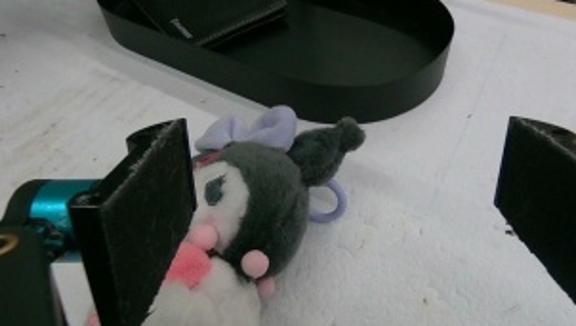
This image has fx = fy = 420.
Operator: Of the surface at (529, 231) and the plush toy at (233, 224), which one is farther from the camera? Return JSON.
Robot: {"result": "plush toy at (233, 224)"}
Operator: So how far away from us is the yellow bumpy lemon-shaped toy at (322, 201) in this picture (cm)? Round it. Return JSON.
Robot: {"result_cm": null}
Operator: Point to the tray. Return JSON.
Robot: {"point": [367, 71]}
